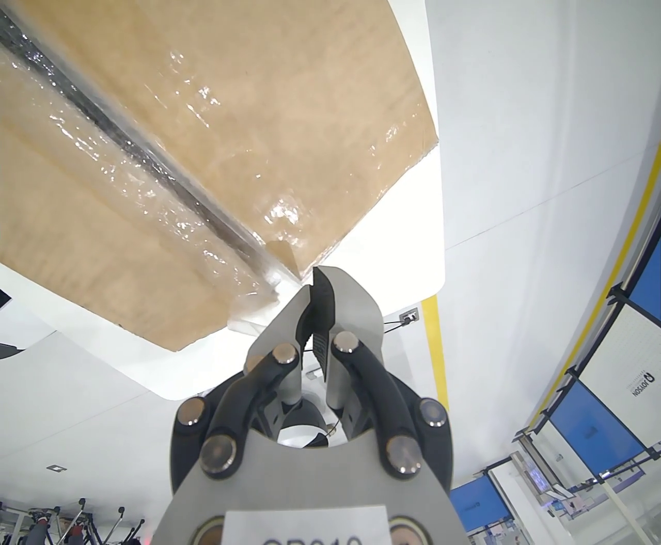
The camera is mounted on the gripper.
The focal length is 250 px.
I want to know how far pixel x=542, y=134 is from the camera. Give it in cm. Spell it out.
Ninety-eight centimetres
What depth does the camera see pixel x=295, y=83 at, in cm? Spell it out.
Ten centimetres
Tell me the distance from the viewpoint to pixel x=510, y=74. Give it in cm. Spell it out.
Eighty-one centimetres
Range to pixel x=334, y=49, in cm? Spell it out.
Ten centimetres
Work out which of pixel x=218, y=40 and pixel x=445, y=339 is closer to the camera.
Pixel x=218, y=40
